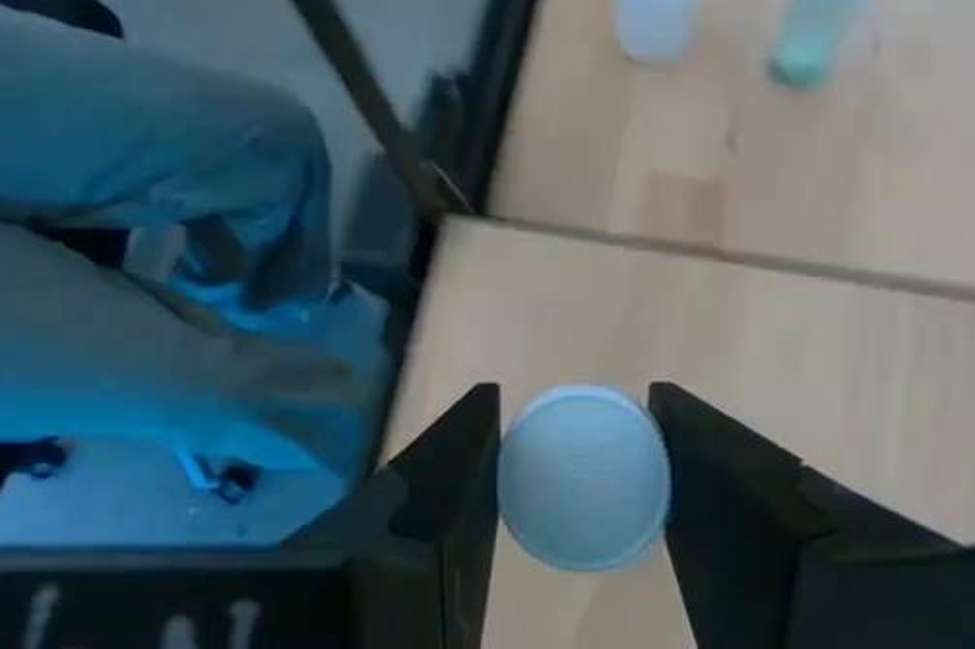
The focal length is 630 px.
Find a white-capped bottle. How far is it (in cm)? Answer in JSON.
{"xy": [582, 479], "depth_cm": 8.9}
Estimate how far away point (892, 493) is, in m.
0.18
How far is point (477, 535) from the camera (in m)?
0.08
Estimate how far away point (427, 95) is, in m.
0.24
